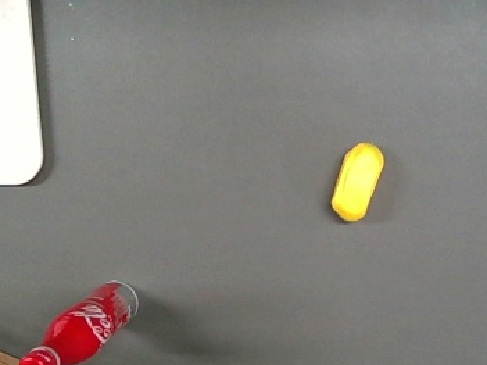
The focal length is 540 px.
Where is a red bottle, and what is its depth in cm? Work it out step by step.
Pixel: (88, 324)
Edges: (59, 315), (95, 353)
Apparent size = √((95 - 59)² + (353 - 315)²) = 52 px
Physical size ≈ 5.1 cm
Distance = focal length · physical size / apparent size = 540 · 5.1 / 52 = 53.0 cm
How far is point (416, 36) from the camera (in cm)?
57.0
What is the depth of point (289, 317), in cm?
62.9
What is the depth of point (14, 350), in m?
0.65
